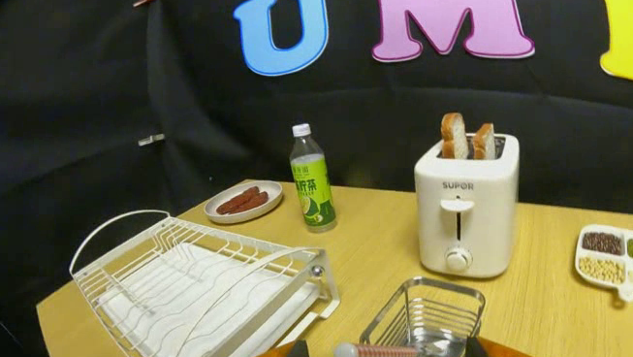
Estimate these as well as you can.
<question>From the camera's point of view, is the surface at (205, 49) or the white toaster at (465, 207) farther away?</question>
<answer>the surface at (205, 49)</answer>
<question>Depth difference? the surface at (347, 111) vs. the light wooden counter at (592, 334).</question>
<answer>54.8 cm</answer>
<question>Any idea how far the light wooden counter at (592, 334) is from the white toaster at (465, 207)?</question>
<answer>22.1 cm</answer>
<question>Compared with the surface at (318, 47), is the surface at (245, 190) closer to the camera? Return a boolean.</question>
<answer>false</answer>
<question>How far does the surface at (539, 340) lie from the point of view of this shot?</question>
<answer>21.5 cm</answer>
